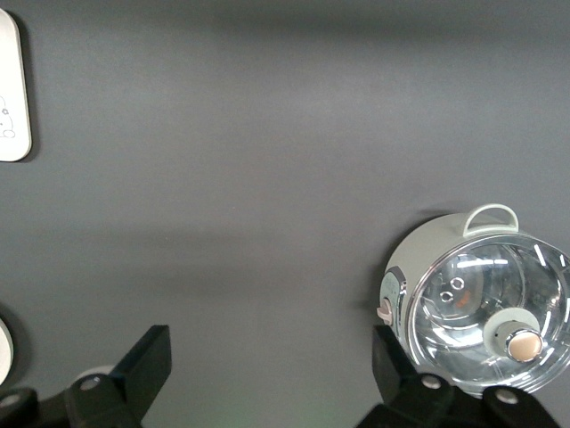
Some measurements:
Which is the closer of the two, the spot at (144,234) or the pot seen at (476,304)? The pot seen at (476,304) is the nearer one.
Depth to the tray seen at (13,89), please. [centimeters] Depth: 51.6 centimeters.
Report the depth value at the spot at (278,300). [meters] 0.589 meters, roughly.
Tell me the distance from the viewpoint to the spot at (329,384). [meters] About 0.622 meters from the camera.
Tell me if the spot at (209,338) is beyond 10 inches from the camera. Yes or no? Yes
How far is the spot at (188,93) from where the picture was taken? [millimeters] About 521 millimeters from the camera.
